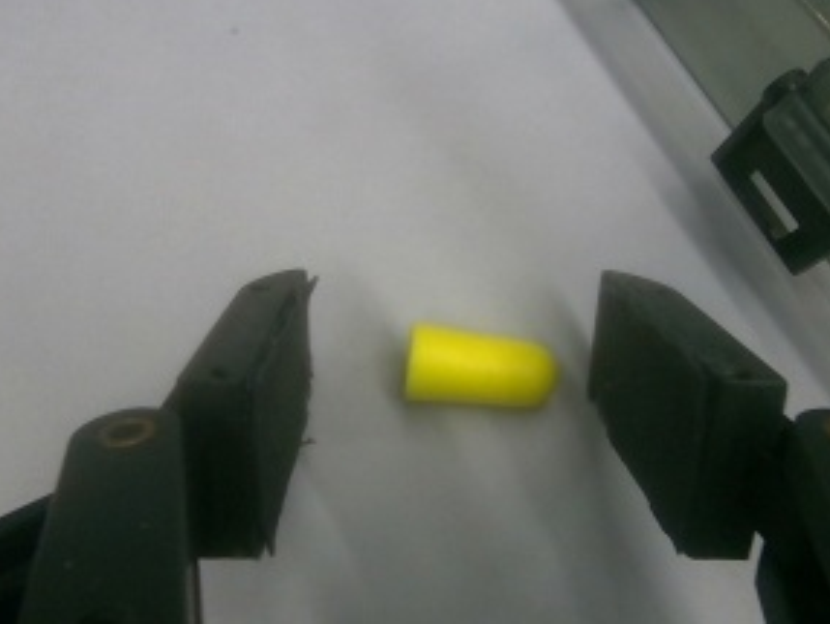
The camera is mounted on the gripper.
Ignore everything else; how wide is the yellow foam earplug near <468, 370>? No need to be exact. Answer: 0.01 meters
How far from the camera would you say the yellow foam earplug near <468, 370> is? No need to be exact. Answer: 0.10 meters
